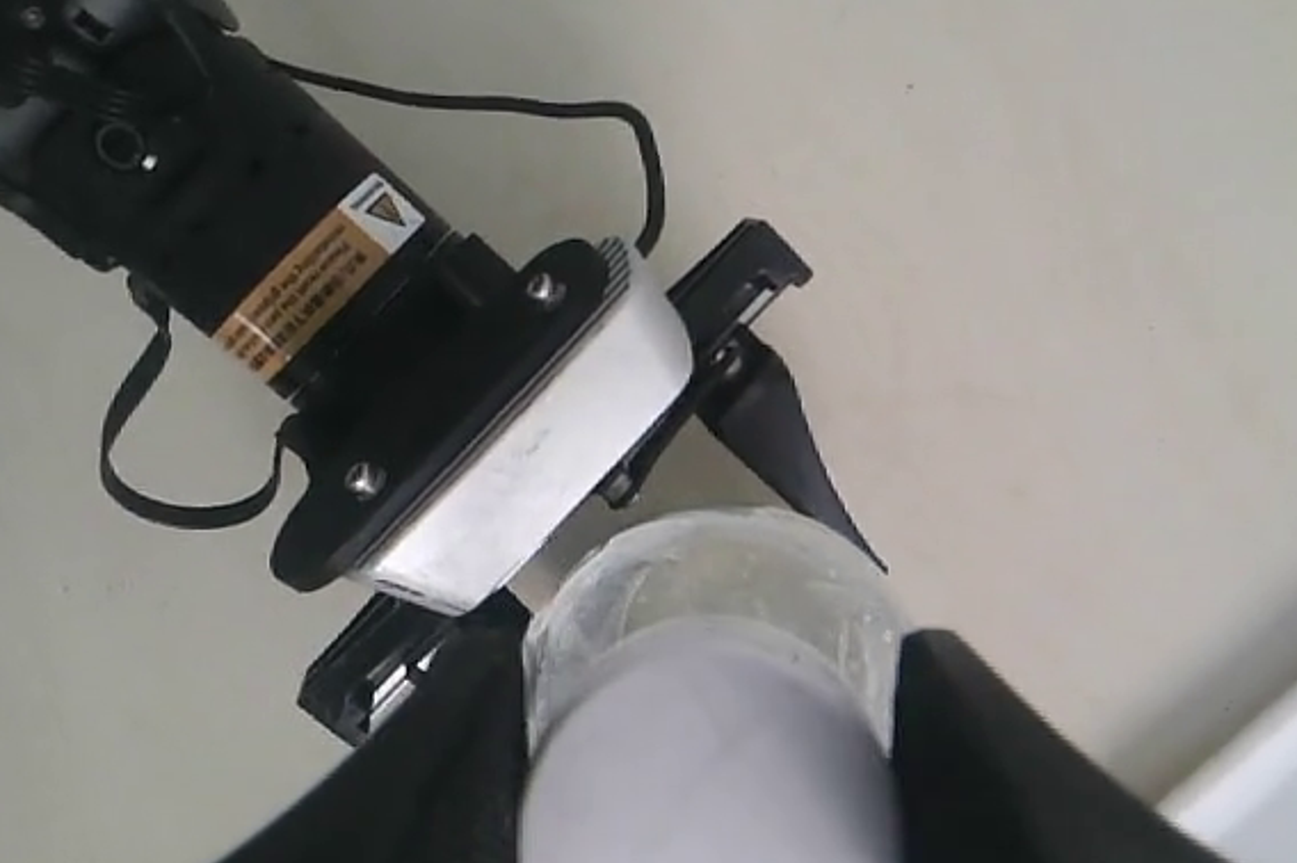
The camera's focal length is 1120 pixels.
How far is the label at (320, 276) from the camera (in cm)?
25.3
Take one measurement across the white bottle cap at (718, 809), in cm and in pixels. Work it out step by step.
True size: about 2.7 cm
Opposite edges: (524, 809), (896, 809)
Size in pixels = 896 - 524 = 372 px
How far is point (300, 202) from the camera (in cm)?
24.6
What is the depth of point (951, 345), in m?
0.352
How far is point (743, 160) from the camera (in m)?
0.369
